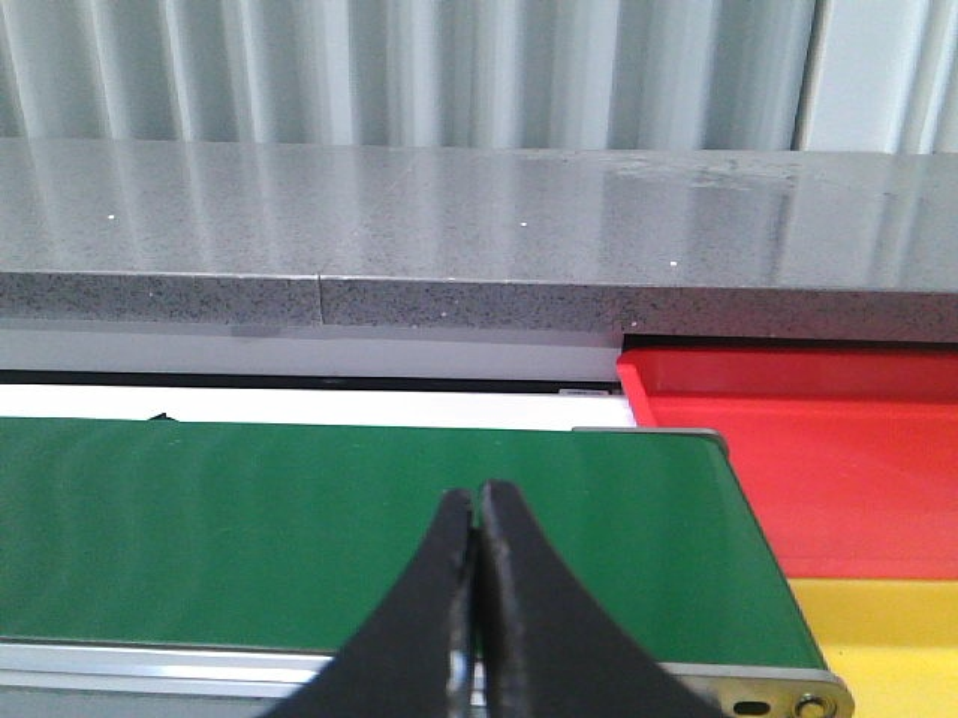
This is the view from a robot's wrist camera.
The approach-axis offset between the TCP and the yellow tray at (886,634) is 0.17 meters.
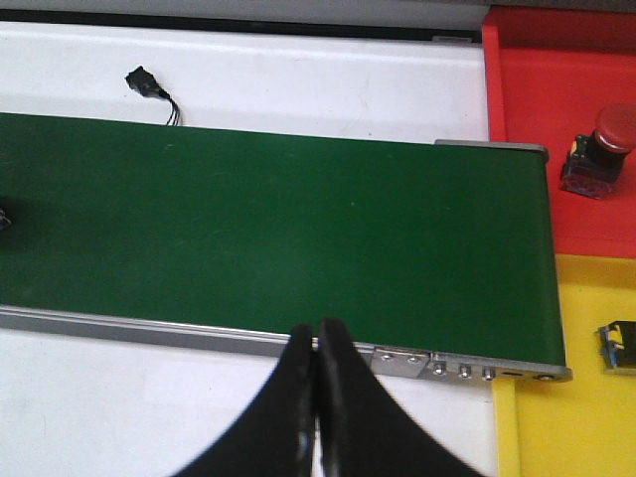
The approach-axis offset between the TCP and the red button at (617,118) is 0.25 meters.
